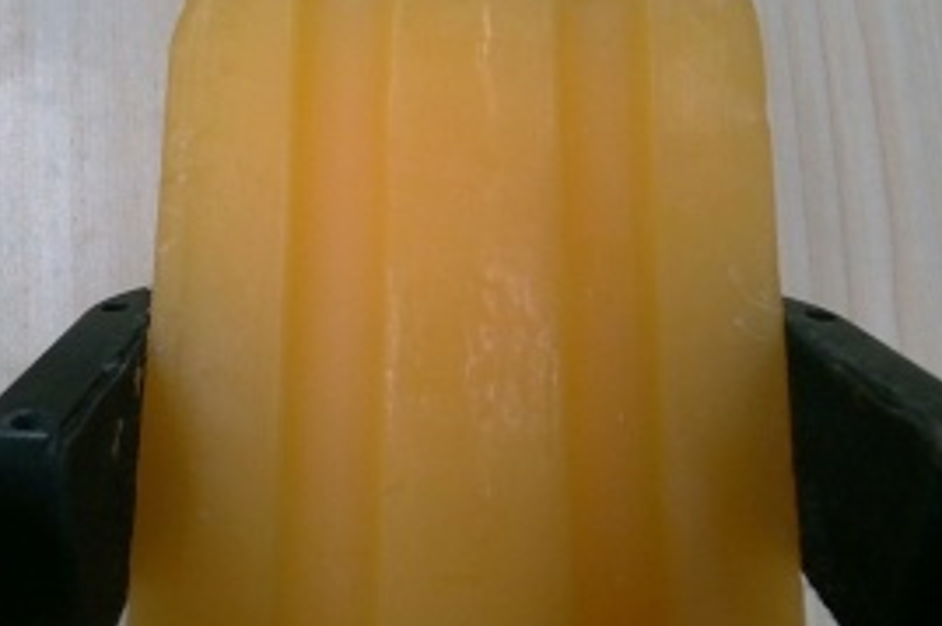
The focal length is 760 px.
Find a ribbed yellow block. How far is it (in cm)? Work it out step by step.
Location: (467, 435)
Edge pixels: (155, 323), (779, 323)
Size in pixels = 779 − 155 = 624 px
True size ≈ 6.6 cm
Distance = focal length × true size ÷ size in pixels = 760 × 6.6 ÷ 624 = 8.0 cm
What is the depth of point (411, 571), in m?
0.074
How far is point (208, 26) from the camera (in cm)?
8.4
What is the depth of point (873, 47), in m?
0.220
